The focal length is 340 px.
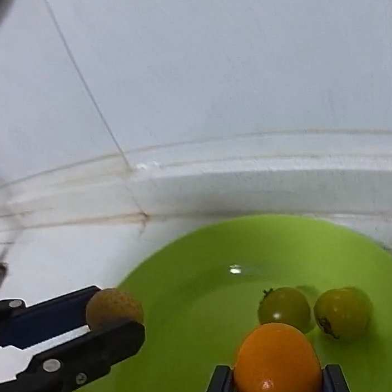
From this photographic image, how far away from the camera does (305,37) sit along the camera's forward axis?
171 mm

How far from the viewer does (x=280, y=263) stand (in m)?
0.205

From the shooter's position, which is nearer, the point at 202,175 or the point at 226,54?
the point at 226,54

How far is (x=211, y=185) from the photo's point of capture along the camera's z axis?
25.7 cm

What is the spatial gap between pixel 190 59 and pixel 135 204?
141 mm

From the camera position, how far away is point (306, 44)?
0.174 metres

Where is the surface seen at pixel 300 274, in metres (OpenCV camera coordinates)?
(0.063, 0.047, 0.195)

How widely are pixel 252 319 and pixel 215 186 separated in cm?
10.6

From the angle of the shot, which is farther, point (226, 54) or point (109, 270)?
point (109, 270)

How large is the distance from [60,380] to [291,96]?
0.190 meters

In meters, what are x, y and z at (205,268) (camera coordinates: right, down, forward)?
(0.006, 0.047, 0.221)

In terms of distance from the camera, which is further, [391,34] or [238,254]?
[238,254]

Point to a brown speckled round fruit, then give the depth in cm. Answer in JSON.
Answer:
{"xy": [113, 308], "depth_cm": 14.6}

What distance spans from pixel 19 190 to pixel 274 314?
331 millimetres

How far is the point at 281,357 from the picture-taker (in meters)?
0.094

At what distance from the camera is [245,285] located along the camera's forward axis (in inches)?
8.15

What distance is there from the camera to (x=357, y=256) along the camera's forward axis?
179mm

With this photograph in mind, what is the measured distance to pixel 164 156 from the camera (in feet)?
0.888
